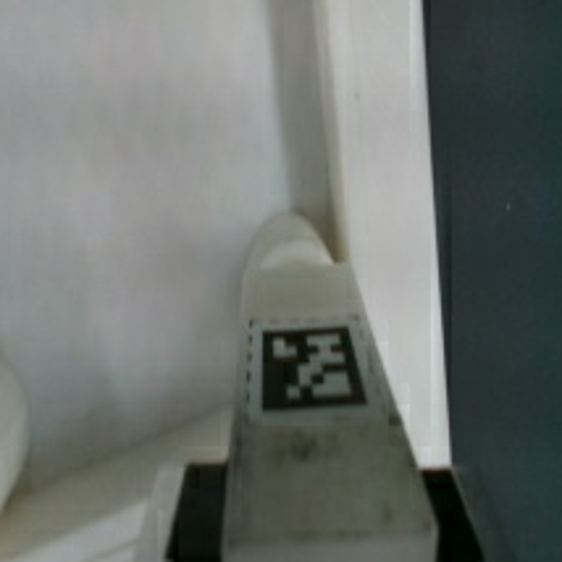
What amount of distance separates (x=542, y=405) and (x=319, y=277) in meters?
0.127

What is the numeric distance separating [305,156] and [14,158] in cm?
9.9

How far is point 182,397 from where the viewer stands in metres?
0.158

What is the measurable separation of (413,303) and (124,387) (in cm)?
10.5

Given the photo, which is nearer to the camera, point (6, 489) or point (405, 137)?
point (405, 137)

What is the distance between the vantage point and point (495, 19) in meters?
0.149

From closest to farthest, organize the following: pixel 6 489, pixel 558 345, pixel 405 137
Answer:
1. pixel 405 137
2. pixel 6 489
3. pixel 558 345

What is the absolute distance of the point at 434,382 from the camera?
138 millimetres

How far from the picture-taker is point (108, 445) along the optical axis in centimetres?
15.8

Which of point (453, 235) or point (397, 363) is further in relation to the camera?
point (453, 235)

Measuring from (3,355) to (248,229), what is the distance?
9.1 cm

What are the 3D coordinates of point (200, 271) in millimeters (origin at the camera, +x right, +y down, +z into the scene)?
(-29, -2, 152)

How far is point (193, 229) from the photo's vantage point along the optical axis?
149 mm

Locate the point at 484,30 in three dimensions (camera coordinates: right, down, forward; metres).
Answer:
(0.074, -0.051, 0.150)

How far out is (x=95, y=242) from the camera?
0.147 meters

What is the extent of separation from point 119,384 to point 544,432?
17.4 cm

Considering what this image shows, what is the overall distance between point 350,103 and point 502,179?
0.075 meters

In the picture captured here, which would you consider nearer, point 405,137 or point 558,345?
point 405,137

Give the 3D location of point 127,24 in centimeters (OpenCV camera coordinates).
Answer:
(-5.1, -4.8, 13.8)

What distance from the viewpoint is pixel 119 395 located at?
15.6cm

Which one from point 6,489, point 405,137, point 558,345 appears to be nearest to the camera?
point 405,137

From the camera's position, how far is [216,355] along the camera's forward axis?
15.7 cm

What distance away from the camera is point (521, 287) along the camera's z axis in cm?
16.6
